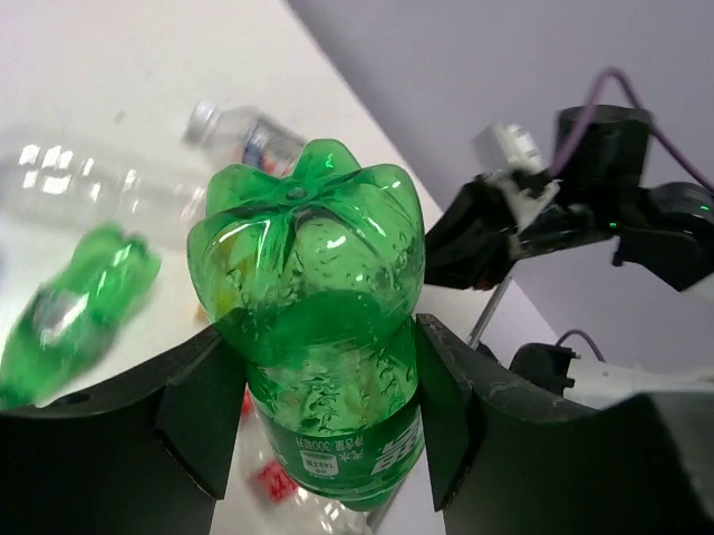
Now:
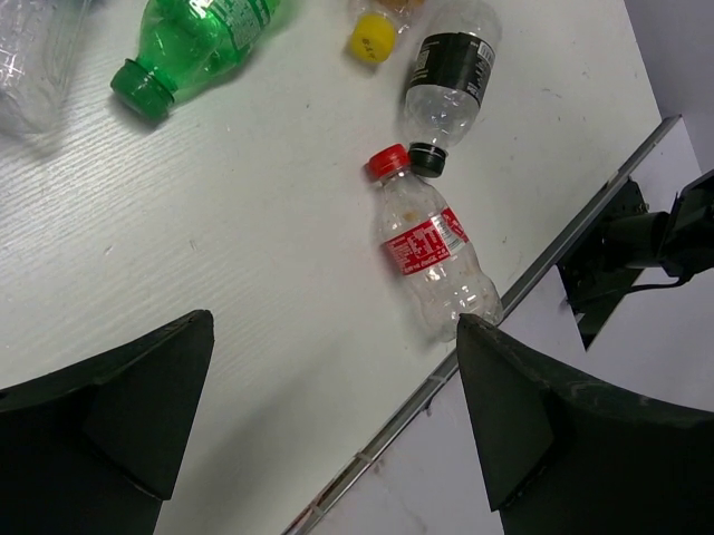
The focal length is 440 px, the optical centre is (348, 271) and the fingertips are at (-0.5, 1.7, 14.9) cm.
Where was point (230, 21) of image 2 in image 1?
[78, 343]
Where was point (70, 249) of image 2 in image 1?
out of view
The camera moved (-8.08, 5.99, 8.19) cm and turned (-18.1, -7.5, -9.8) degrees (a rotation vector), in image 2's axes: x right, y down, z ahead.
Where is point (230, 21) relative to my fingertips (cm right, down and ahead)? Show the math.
Same point in image 1: (78, 343)
Lens distortion: small
Without the rotation = (78, 343) rotated by (18.1, 7.5, 9.8) degrees = (153, 163)
Disparity in y = 163 - 21 = 142 px
Pixels from centre = 163 - 271 = -108 px
Depth = (focal length · move down - pixels from centre · move ahead) / disparity = (440 · 5.99 - (-108) · 8.19) / 142 = (2635.6 - (-884.52)) / 142 = 3520.12 / 142 = 24.8 cm
Right of the camera ≈ -6.8 cm
Down from the camera ≈ -14.3 cm
Offset = (right, down, depth) - fingertips = (-6.8, -14.3, 24.8) - (-0.5, 1.7, 14.9) = (-6.3, -16.0, 9.9) cm
Between the fingers? no
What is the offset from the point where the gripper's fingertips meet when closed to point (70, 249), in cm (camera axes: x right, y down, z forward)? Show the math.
Same point in image 1: out of view, so can't triangulate
Depth by eye ≈ 24.7 cm
Right of the camera ≈ -15.8 cm
Down from the camera ≈ -1.3 cm
Offset = (right, down, depth) - fingertips = (-15.8, -1.3, 24.7) - (-0.5, 1.7, 14.9) = (-15.3, -3.0, 9.8) cm
Between the fingers? no
